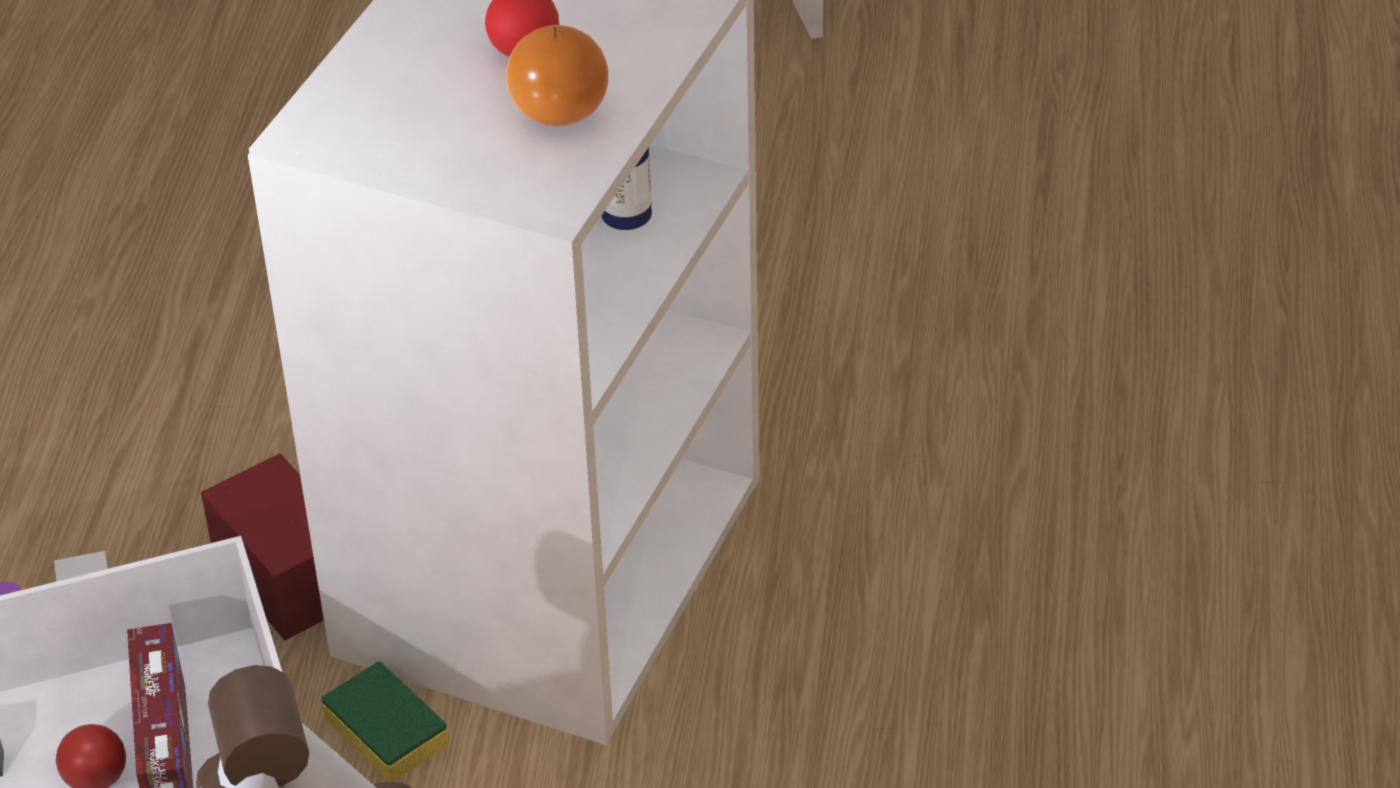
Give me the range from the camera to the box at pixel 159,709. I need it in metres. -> 2.62
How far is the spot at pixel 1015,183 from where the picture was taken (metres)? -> 3.25
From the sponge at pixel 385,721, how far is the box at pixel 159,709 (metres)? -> 0.20
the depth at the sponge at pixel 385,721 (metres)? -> 2.68
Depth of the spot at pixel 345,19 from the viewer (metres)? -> 3.49
